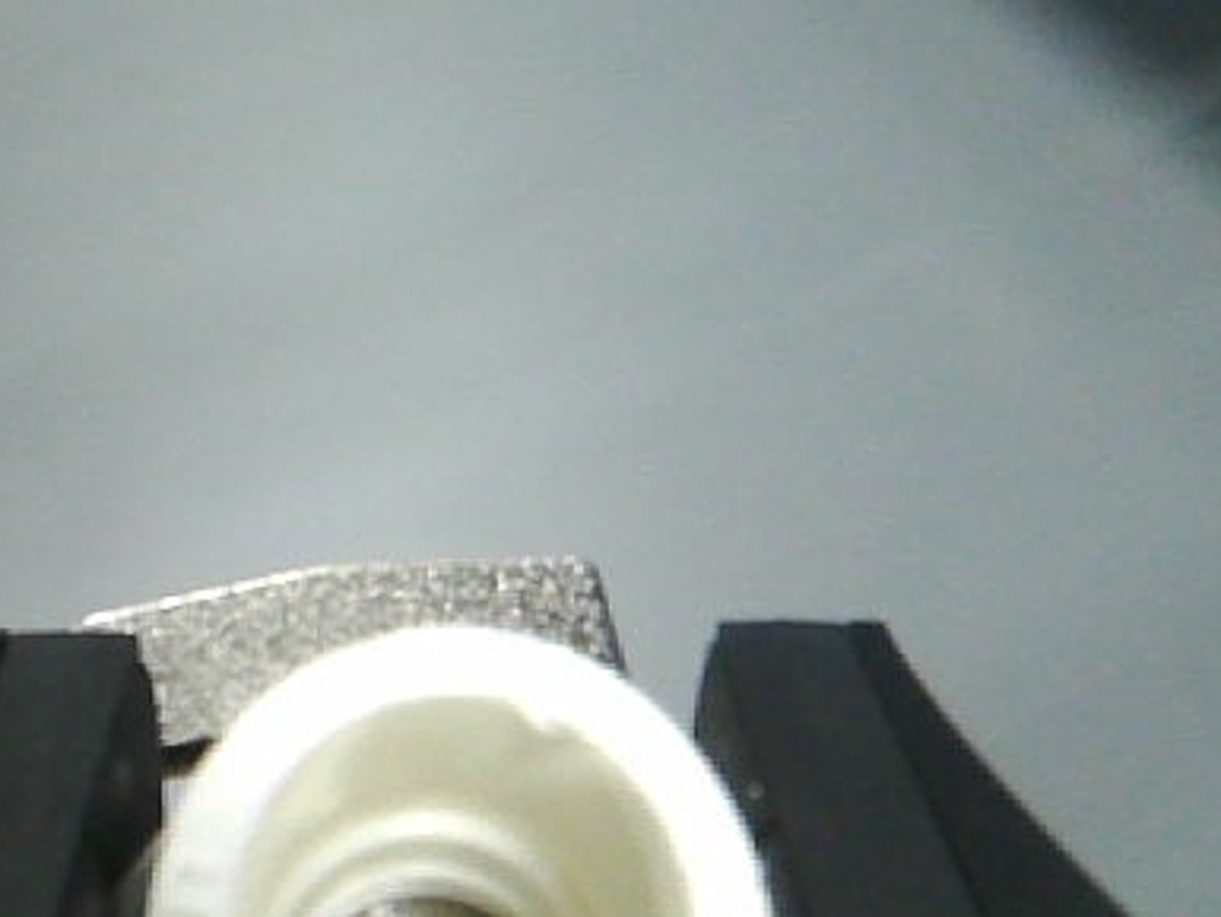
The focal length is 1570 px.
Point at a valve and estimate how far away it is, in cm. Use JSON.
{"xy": [470, 858], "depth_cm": 11.4}
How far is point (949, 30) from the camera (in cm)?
177.3
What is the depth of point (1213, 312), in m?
1.51
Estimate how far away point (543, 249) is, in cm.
161.5
